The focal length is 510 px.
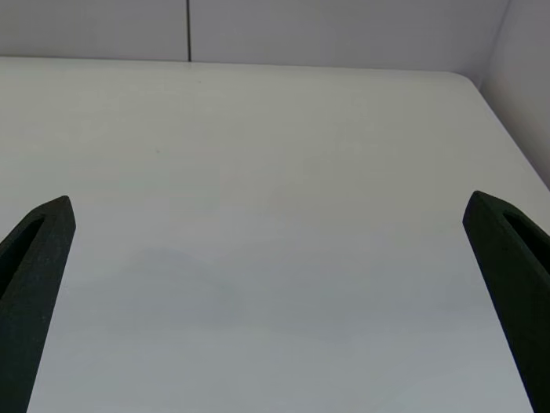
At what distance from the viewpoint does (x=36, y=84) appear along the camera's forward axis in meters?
0.59

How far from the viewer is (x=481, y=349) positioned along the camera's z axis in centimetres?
36.7

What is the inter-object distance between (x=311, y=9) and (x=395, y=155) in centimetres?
22.0

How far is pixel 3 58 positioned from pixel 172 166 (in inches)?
13.52

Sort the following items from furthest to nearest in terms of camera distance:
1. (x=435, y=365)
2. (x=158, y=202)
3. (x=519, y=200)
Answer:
1. (x=519, y=200)
2. (x=158, y=202)
3. (x=435, y=365)

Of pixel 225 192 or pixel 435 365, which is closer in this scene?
pixel 435 365

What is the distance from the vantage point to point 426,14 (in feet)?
2.18

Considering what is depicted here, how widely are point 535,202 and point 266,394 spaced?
0.35 m

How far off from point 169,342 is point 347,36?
0.48m

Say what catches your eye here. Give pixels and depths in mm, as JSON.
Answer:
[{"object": "white table", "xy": [220, 182], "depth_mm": 480}]

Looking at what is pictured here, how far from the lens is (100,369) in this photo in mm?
301

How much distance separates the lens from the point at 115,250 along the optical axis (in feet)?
1.28

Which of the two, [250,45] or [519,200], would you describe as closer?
[519,200]

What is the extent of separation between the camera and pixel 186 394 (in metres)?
0.30

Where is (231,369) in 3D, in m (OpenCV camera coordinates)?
(-0.028, 0.104, 0.319)

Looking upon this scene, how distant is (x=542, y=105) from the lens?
0.60 meters

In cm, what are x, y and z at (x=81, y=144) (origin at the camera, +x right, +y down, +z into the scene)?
(-19.9, -6.6, 50.3)

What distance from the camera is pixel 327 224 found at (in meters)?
0.45
